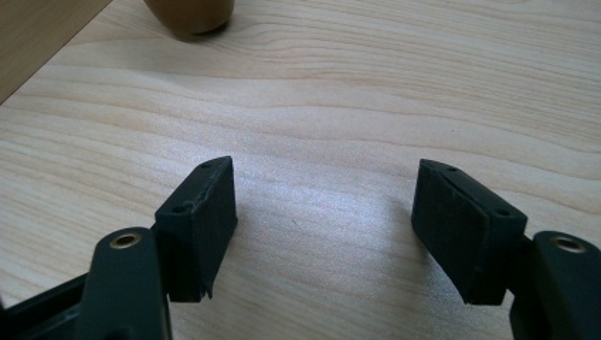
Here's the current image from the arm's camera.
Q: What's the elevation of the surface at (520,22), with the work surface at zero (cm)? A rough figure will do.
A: 0
